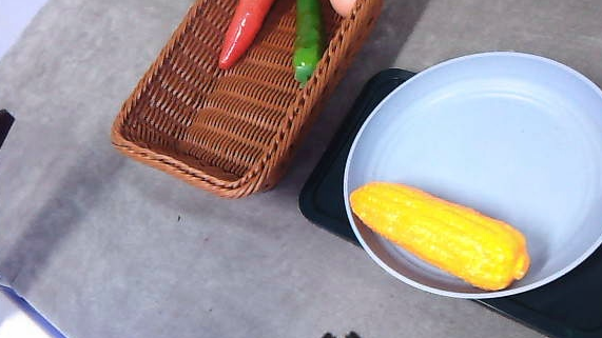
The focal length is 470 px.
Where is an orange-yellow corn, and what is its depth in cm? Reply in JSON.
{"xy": [441, 235], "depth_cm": 31.0}
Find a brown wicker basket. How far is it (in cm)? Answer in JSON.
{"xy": [205, 128], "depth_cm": 48.1}
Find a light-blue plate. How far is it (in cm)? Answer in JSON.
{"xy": [499, 119], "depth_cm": 37.5}
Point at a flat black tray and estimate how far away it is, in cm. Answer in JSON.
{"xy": [583, 309], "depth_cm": 30.7}
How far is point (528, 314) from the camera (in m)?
0.315
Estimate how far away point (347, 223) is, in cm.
38.9
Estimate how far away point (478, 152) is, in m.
0.372
